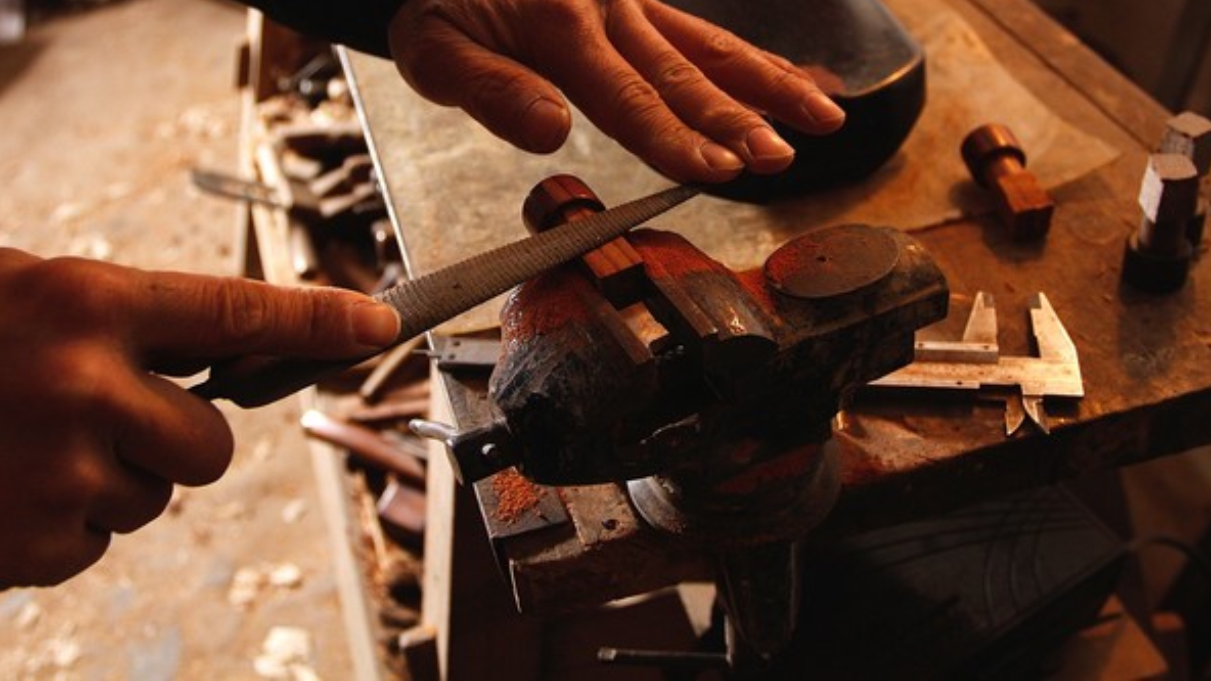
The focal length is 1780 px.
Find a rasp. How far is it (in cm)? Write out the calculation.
Position in the image: (446, 297)
Opposite edges: (201, 395), (696, 187)
Apparent size = √((696 − 201)² + (395 − 187)²) = 537 px
Physical size ≈ 22.0 cm
Distance from the camera = focal length × physical size / apparent size = 1780 × 22.0 / 537 = 72.9 cm
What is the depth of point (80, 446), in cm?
62.4
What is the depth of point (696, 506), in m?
0.763
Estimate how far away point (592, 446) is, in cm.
70.4
